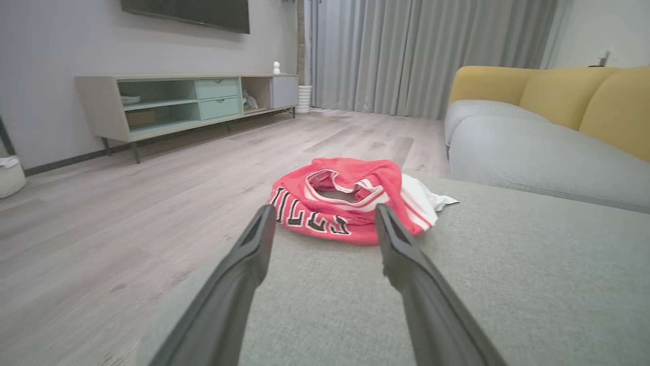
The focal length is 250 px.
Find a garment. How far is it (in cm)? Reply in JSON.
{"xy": [326, 217], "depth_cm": 29.5}
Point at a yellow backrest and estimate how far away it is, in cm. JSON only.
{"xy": [560, 88], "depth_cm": 152.8}
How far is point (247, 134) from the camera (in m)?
2.254
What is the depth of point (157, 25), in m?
1.726
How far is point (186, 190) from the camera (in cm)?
123.0
